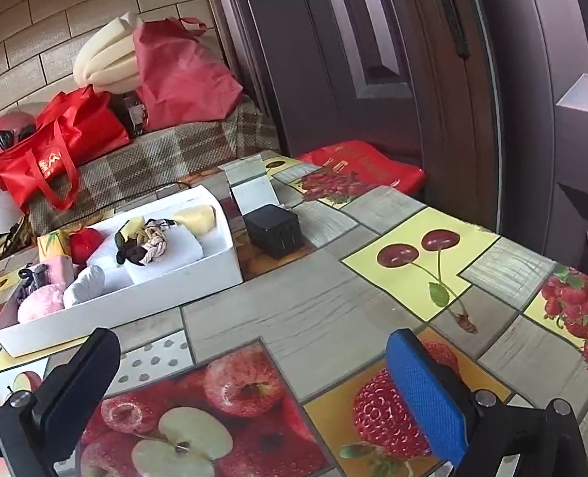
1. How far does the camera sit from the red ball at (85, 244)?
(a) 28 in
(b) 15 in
b
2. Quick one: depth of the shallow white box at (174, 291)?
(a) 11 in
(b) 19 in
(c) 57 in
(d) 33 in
a
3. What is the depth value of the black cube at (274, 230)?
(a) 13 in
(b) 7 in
a
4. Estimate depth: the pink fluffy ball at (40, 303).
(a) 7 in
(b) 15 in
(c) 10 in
c
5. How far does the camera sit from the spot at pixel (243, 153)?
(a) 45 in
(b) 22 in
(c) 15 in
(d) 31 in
d
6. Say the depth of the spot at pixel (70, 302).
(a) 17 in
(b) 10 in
b
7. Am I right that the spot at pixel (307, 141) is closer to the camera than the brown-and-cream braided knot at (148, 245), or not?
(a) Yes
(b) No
b
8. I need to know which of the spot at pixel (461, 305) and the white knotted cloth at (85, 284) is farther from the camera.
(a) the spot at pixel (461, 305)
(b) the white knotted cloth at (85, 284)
b
